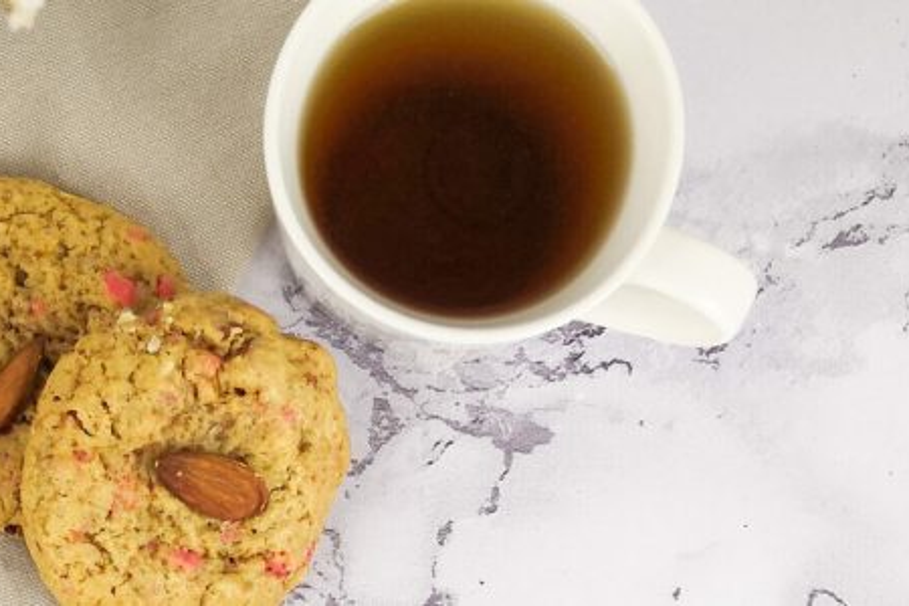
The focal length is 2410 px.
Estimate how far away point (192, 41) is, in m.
0.53
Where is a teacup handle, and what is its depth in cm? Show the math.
Pixel: (681, 295)
Opposite edges: (578, 316), (756, 281)
Apparent span = sqrt((756 - 578)^2 + (316 - 281)^2) = 181 px
Actual span ≈ 3.4 cm
Distance = focal length * actual span / apparent span = 2410 * 3.4 / 181 = 45.3 cm
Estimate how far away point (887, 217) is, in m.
0.56
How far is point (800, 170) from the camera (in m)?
0.55
